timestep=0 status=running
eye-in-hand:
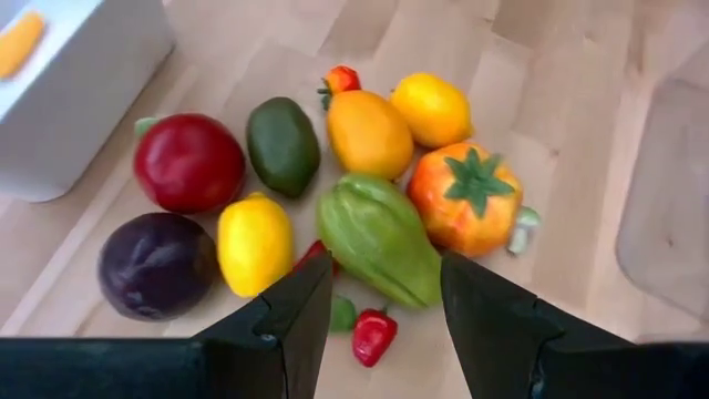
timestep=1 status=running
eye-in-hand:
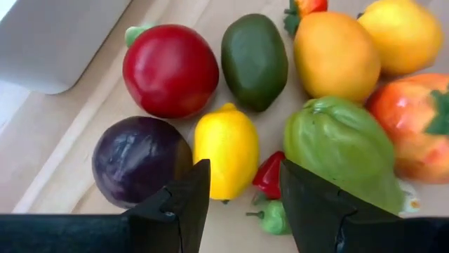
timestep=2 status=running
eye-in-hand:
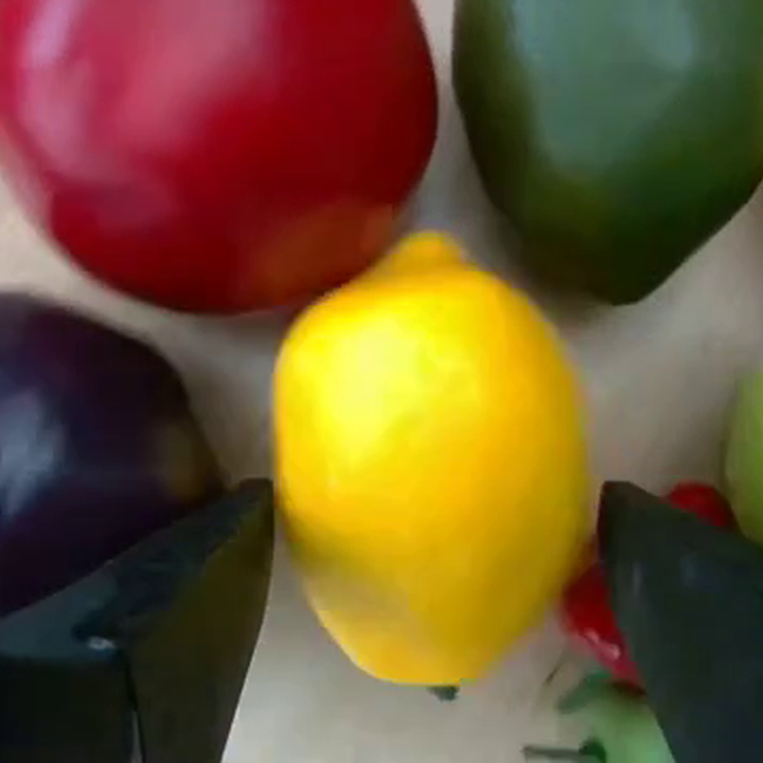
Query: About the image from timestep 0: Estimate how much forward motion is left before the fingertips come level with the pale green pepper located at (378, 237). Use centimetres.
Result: Around 9.4cm forward.
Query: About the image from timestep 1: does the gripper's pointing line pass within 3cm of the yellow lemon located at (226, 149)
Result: Yes
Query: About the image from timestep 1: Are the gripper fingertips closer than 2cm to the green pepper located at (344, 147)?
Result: No
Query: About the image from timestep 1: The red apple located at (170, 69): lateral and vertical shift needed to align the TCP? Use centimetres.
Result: It needs 4.7cm to the left and 4.1cm up.
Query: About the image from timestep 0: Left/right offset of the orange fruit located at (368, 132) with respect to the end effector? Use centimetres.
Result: 0.3cm to the left.
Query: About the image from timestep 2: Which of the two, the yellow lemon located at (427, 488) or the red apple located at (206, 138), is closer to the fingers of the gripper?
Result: The yellow lemon, it's closer.
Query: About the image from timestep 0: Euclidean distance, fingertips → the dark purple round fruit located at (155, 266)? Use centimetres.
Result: Roughly 16.4cm.
